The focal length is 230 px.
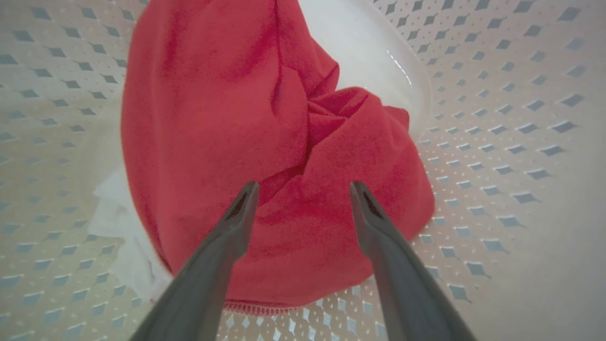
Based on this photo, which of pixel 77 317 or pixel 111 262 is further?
pixel 111 262

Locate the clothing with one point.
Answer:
[222, 118]

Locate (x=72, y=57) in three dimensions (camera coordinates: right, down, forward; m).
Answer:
(-0.124, -0.065, 0.113)

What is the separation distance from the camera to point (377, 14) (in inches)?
6.72

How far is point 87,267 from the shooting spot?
0.123m

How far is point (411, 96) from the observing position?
0.592ft

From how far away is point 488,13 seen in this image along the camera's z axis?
12.3 cm

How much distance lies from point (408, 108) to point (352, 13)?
8.8cm

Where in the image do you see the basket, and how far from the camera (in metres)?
[511, 142], 0.111 metres

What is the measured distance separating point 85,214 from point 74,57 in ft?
0.308

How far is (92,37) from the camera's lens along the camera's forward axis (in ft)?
0.379

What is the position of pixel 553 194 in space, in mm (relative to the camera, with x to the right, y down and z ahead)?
(100, 6, 87)

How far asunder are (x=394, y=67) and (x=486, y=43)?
0.063m

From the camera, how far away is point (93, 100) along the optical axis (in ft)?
0.449

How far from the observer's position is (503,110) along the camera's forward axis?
12.0cm

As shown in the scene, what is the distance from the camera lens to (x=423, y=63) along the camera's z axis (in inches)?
6.67

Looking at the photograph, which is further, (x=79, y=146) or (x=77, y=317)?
(x=79, y=146)

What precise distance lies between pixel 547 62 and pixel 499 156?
0.051 m

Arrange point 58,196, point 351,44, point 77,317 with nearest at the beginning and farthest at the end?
point 77,317 < point 58,196 < point 351,44
